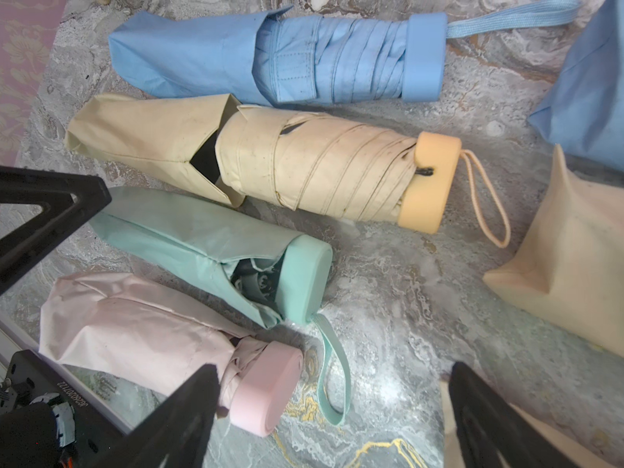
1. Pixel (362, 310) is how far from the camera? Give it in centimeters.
roughly 18.4cm
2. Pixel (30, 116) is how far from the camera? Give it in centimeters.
roughly 37.0cm
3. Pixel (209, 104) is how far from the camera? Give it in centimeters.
roughly 19.5cm
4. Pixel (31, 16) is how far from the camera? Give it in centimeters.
roughly 39.6cm
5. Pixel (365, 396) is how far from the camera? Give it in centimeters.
roughly 17.8cm
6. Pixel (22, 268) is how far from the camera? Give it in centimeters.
roughly 13.0cm
